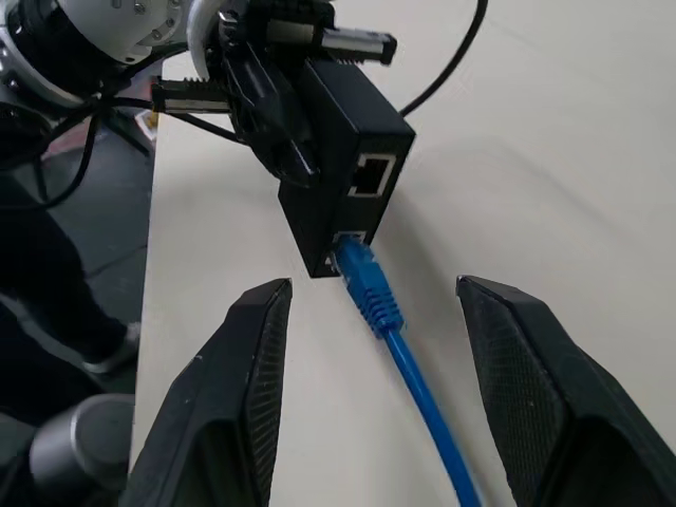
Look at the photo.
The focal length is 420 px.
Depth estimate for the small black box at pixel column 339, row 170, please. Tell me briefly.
The depth of the small black box at pixel column 339, row 170 is 11.8 cm.
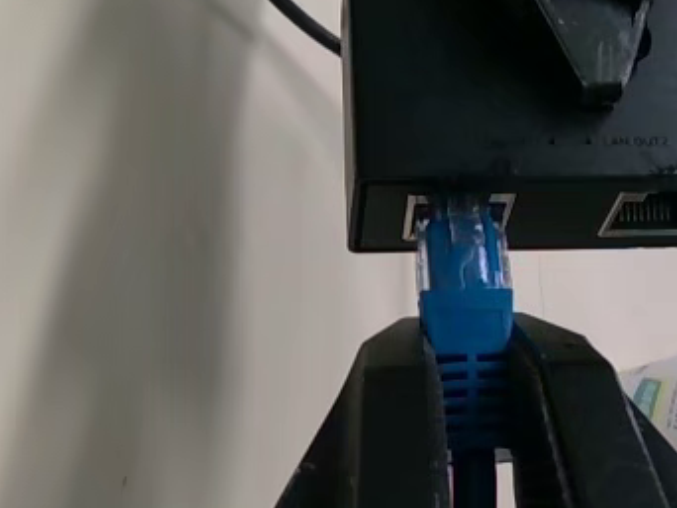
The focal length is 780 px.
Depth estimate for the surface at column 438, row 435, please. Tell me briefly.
The depth of the surface at column 438, row 435 is 6.9 cm.
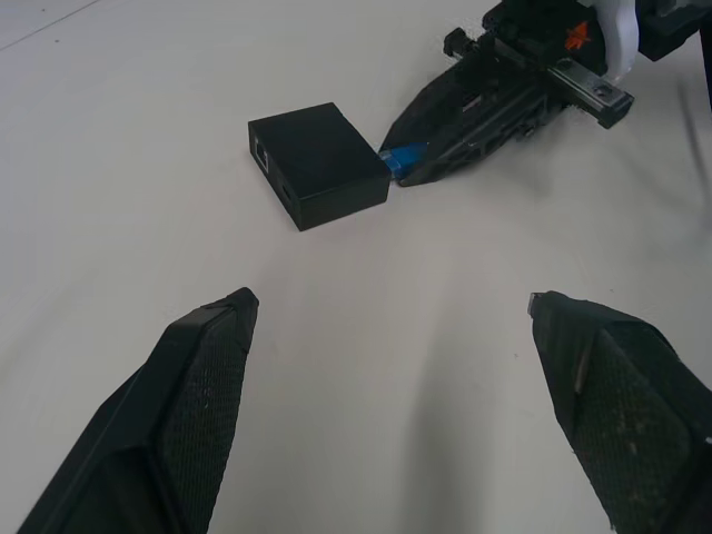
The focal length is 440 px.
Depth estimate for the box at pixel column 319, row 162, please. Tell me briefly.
The depth of the box at pixel column 319, row 162 is 18.9 cm.
